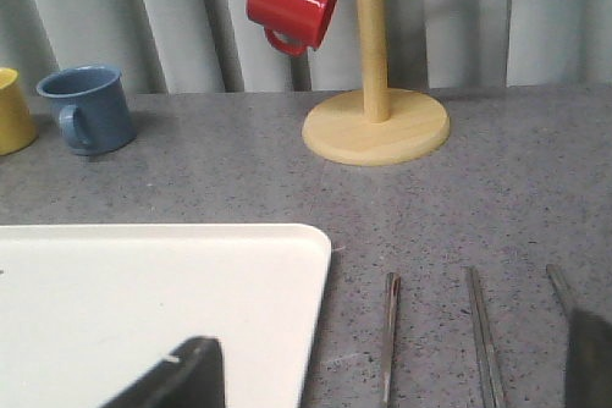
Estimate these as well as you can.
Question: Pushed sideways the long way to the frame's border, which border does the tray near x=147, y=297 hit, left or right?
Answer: Right

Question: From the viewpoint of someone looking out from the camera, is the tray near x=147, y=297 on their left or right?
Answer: Left

